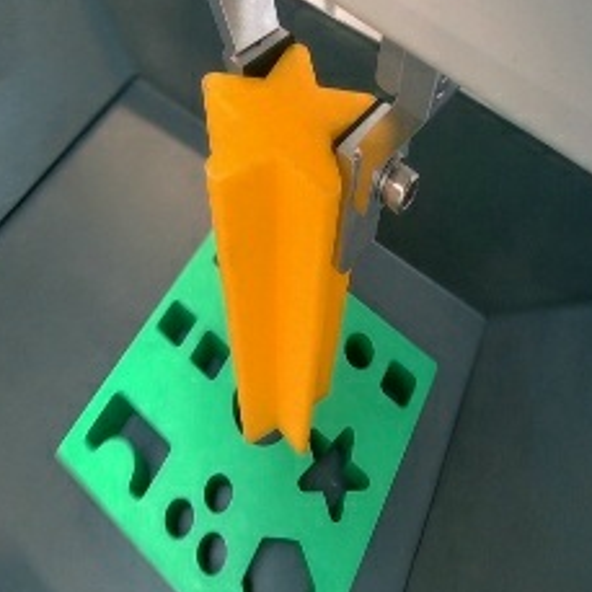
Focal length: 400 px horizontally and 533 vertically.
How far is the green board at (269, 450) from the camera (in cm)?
30.5
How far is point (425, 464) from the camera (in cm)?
37.3
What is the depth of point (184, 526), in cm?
33.4
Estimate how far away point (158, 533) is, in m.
0.298
